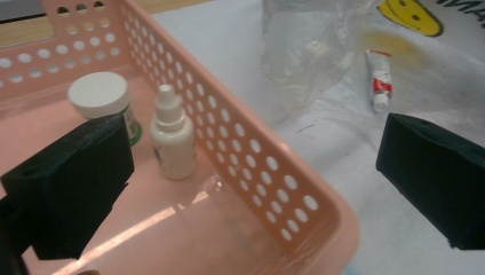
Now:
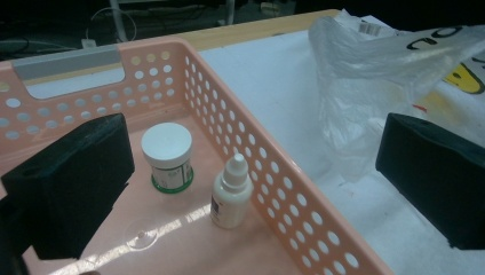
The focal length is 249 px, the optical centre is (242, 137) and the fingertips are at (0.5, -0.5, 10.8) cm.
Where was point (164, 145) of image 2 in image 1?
[95, 93]
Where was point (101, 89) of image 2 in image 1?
[27, 47]
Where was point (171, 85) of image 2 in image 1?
[113, 42]
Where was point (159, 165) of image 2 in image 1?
[91, 114]
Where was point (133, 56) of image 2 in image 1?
[59, 7]
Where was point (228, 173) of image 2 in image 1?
[158, 109]
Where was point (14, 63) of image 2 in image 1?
out of view
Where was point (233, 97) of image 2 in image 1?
[171, 40]
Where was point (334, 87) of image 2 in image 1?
[274, 21]
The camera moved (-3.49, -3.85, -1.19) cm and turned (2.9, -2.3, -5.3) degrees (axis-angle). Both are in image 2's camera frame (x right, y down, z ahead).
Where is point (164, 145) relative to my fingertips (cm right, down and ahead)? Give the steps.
Same point in image 1: (95, 93)
Lens distortion: small
With the camera's turn undone = (95, 93) rotated by (-2.9, 2.3, 5.3) degrees = (113, 94)
Parallax in x = 113 − 164 = -51 px
Pixels from centre = 113 − 242 = -129 px
Depth = (focal length × move right − pixels from centre × move ahead) / parallax = (249 × (-3.49) − (-129) × (-1.19)) / (-51) = (-869.01 − 153.51) / (-51) = -1022.52 / (-51) = 20.0 cm
Right of the camera = (x − centre x) × depth / focal length = (164 − 242) × 20.0 / 249 = -6.3 cm
Down from the camera = (y − centre y) × depth / focal length = (145 − 137) × 20.0 / 249 = 0.6 cm
From the fingertips = (right, down, depth) − fingertips = (-6.3, 0.6, 20.0) − (0.5, -0.5, 10.8) = (-6.8, 1.1, 9.2) cm
Would the fingertips close on that exact spot? no
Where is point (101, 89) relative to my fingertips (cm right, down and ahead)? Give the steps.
Same point in image 1: (27, 47)
Lens distortion: small
With the camera's turn undone = (27, 47) rotated by (-2.9, 2.3, 5.3) degrees = (56, 46)
Parallax in x = 56 − 101 = -45 px
Pixels from centre = 56 − 242 = -186 px
Depth = (focal length × move right − pixels from centre × move ahead) / parallax = (249 × (-3.49) − (-186) × (-1.19)) / (-45) = (-869.01 − 221.34) / (-45) = -1090.35 / (-45) = 24.2 cm
Right of the camera ≈ -13.9 cm
Down from the camera ≈ -4.7 cm
From the fingertips = (right, down, depth) − fingertips = (-13.9, -4.7, 24.2) − (0.5, -0.5, 10.8) = (-14.4, -4.2, 13.4) cm
Would the fingertips close on that exact spot? no
